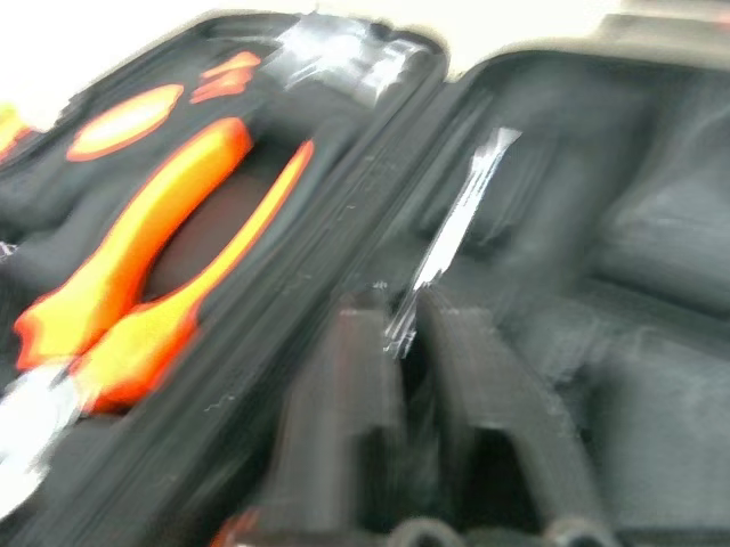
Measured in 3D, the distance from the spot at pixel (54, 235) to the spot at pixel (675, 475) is 17cm.
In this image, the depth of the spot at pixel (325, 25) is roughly 18cm.
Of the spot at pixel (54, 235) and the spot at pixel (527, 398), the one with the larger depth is the spot at pixel (54, 235).
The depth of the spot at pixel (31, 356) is 11cm.
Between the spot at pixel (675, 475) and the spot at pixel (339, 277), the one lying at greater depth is the spot at pixel (339, 277).
